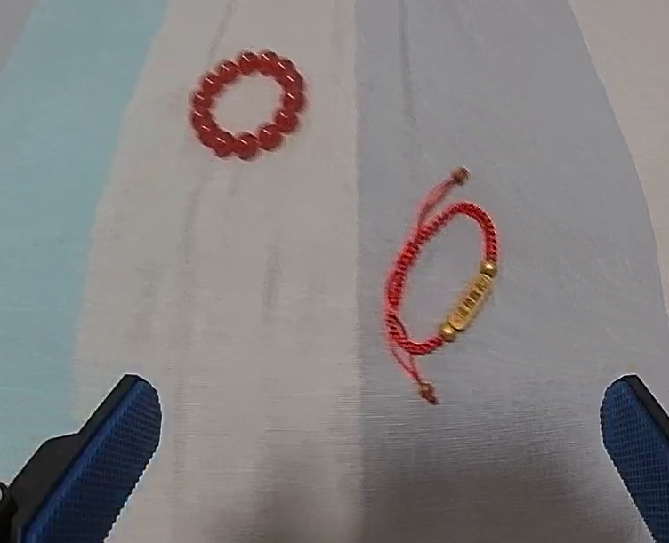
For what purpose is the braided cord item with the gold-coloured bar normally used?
It is normally worn around the wrist as an ornament.
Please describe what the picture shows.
Two red bracelets, one beaded and one braided with a gold-coloured bar, lie on a pale striped cloth between two dark blue gripper fingers.
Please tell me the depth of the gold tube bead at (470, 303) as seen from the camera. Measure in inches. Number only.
9.6
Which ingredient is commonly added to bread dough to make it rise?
Yeast
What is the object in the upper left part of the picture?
A red beaded bracelet
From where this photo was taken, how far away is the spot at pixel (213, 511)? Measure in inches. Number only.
9.0
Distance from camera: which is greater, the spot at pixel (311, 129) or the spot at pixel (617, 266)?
spot at pixel (311, 129)
